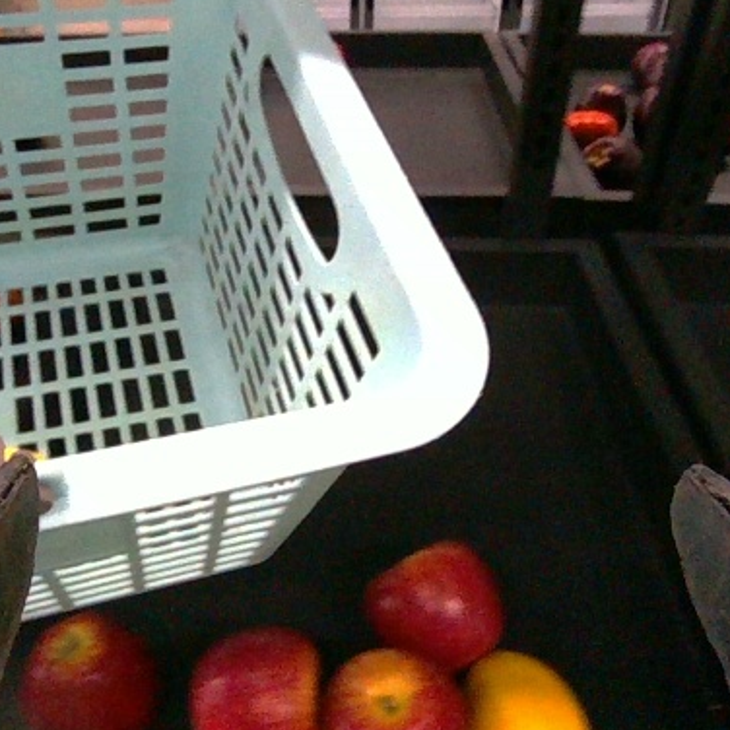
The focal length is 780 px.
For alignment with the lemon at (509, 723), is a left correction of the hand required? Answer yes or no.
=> No
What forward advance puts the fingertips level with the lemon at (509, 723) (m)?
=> 0.154 metres forward.
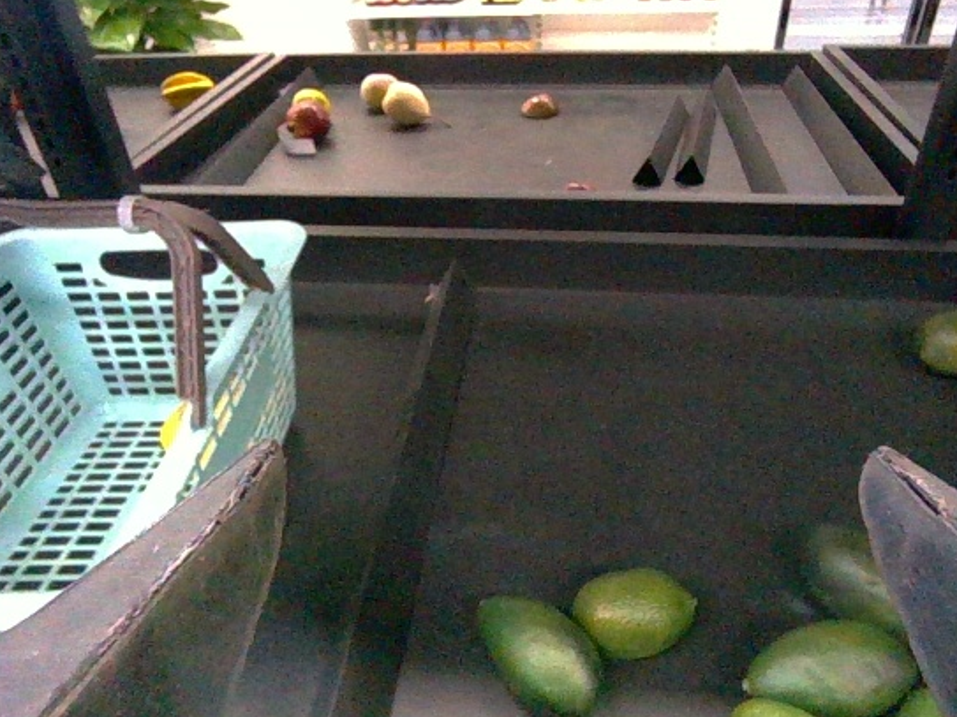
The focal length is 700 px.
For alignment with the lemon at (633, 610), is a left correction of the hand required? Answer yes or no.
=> No
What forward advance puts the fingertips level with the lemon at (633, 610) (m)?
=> 0.232 metres forward.
